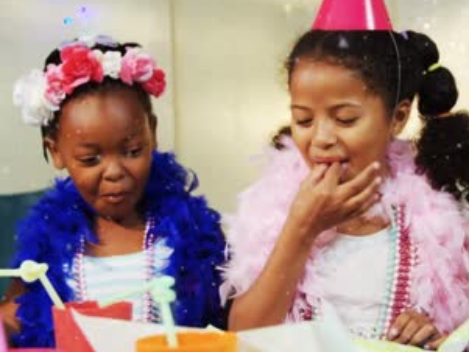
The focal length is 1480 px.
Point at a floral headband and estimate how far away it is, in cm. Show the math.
Pixel: (81, 72)
Edges: (13, 95), (151, 58)
Size in the image = sqrt((151 - 13)^2 + (95 - 58)^2) = 143 px
True size ≈ 19.6 cm
Distance = focal length * true size / size in the image = 1480 * 19.6 / 143 = 202.9 cm
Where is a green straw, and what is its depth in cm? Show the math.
Pixel: (159, 296)
Edges: (133, 288), (176, 335)
Size in the image = sqrt((176 - 133)^2 + (335 - 288)^2) = 64 px
True size ≈ 6.0 cm
Distance = focal length * true size / size in the image = 1480 * 6.0 / 64 = 138.8 cm
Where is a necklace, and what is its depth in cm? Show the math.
Pixel: (393, 278)
Edges: (360, 335), (402, 207)
Size in the image = sqrt((402 - 360)^2 + (335 - 207)^2) = 135 px
True size ≈ 18.1 cm
Distance = focal length * true size / size in the image = 1480 * 18.1 / 135 = 198.4 cm
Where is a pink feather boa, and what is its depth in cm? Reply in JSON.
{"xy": [423, 221], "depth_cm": 202.2}
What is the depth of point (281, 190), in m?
2.072
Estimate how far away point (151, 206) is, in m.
2.086
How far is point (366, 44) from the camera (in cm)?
200.5
